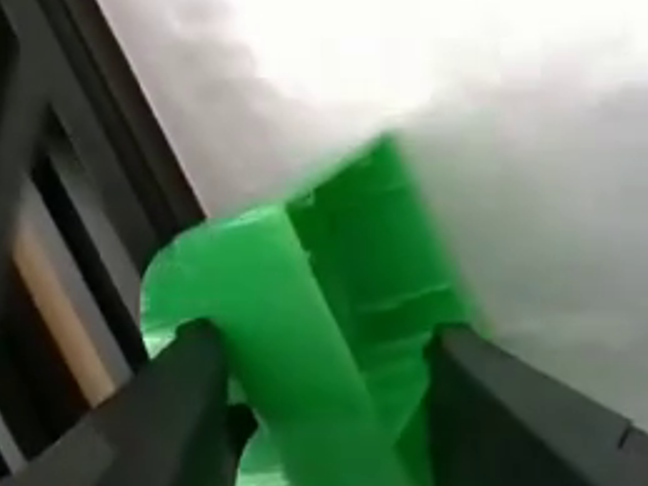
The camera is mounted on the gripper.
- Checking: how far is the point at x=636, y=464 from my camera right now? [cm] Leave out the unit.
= 6.9
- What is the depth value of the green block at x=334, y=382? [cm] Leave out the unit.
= 9.7
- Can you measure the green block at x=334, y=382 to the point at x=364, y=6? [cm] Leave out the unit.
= 5.1
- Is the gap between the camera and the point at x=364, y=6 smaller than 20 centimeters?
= Yes.
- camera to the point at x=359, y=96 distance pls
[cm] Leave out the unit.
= 11.6
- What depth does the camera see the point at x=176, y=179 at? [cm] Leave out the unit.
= 13.5
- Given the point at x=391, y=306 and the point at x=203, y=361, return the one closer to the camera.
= point at x=203, y=361
